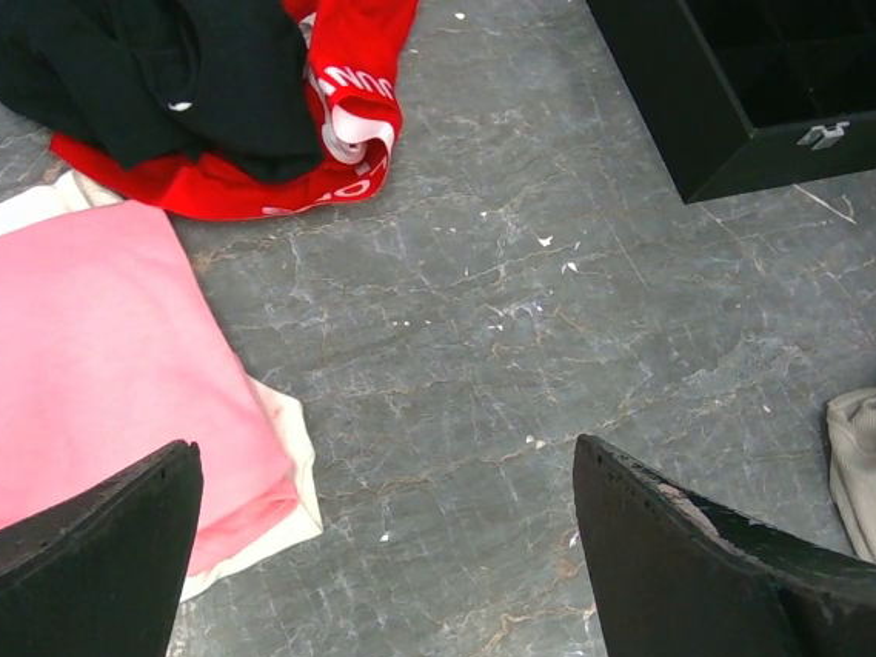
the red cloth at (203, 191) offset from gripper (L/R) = 11.3 centimeters left
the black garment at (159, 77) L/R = left
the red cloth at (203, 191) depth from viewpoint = 40.9 centimeters
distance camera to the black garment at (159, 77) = 38.7 centimeters
